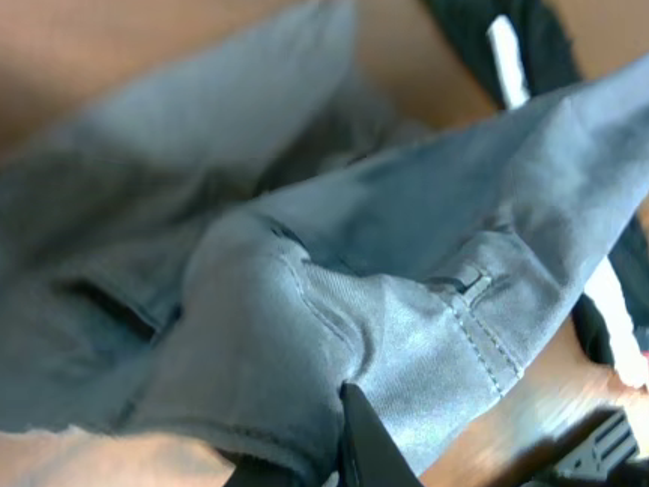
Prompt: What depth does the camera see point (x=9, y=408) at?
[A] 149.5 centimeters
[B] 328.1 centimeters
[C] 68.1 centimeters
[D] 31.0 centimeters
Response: D

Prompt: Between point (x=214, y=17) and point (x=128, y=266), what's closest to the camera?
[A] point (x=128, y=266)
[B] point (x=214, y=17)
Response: A

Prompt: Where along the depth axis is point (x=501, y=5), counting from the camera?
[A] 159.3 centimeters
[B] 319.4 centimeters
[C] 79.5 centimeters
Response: C

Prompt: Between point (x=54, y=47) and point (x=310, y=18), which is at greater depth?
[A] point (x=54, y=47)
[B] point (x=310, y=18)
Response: B

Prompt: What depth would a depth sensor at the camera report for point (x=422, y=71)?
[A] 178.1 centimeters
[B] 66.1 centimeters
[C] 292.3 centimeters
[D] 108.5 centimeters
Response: B

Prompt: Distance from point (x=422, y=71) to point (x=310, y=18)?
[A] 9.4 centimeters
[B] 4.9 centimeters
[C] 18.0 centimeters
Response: C

